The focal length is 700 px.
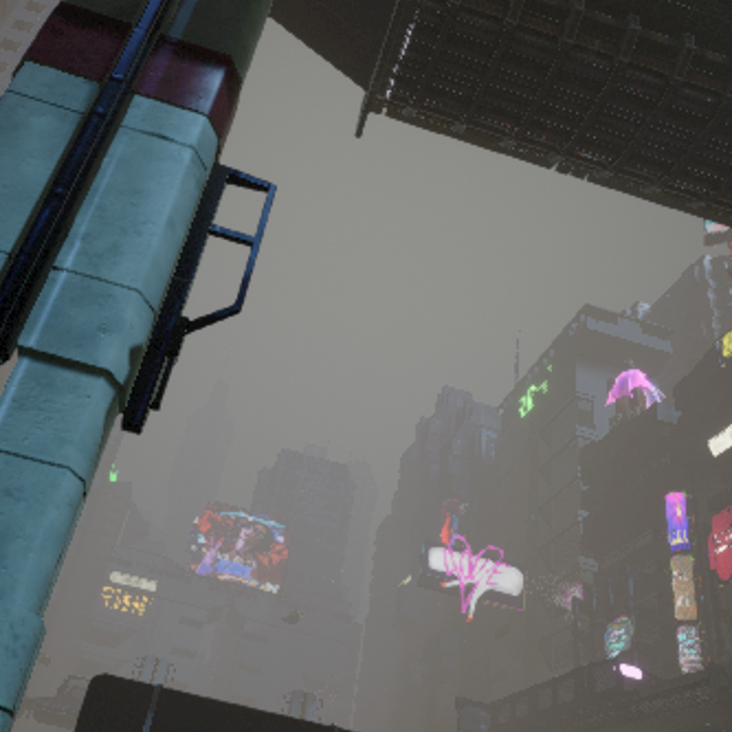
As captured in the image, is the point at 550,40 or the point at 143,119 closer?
the point at 143,119

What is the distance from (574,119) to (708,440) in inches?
1823

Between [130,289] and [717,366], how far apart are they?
62.8m

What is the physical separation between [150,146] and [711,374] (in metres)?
62.2

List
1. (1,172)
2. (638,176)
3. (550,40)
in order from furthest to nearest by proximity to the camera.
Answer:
(638,176)
(550,40)
(1,172)

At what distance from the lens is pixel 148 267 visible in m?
6.41

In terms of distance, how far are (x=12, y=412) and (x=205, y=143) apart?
3.79 meters

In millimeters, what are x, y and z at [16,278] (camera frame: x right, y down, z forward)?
(-2910, -704, 5737)

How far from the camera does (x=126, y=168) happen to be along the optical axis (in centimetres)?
705

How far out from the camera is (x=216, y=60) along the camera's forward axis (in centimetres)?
840

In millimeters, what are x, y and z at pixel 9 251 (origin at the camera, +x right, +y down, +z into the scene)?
(-3108, -963, 6045)

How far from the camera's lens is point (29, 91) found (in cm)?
729

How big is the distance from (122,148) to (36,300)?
1.99m

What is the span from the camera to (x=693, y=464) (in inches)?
2341

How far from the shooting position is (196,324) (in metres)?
6.61

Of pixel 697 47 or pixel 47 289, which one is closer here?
pixel 47 289

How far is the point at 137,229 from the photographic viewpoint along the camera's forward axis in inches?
261

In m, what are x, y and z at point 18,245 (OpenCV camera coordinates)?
(-3.11, -1.04, 6.21)

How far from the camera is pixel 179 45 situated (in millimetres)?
8369

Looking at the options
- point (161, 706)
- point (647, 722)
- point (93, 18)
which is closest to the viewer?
point (93, 18)

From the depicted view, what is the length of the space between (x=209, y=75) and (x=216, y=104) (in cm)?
40

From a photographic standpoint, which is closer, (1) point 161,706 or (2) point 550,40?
(1) point 161,706

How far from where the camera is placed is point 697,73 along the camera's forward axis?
17.9 metres
